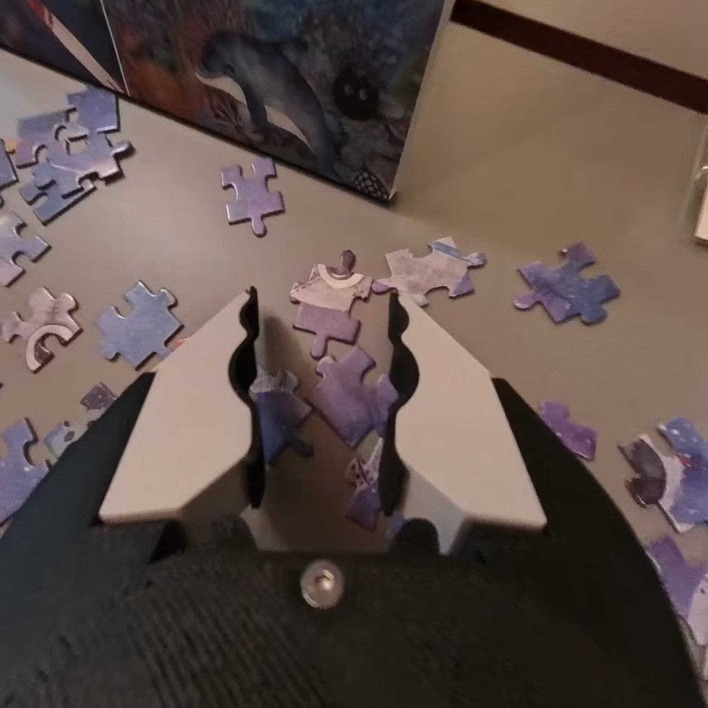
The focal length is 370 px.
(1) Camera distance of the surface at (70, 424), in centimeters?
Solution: ~14.6 centimeters
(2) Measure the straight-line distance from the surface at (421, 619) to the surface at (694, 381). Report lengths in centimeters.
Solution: ~16.0 centimeters
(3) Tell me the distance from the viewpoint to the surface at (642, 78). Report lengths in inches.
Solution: ~7.3 inches
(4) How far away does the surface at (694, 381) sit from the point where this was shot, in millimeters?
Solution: ~154 millimeters
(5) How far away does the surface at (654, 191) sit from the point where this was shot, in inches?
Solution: ~6.7 inches
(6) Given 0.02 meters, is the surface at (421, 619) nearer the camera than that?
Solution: no
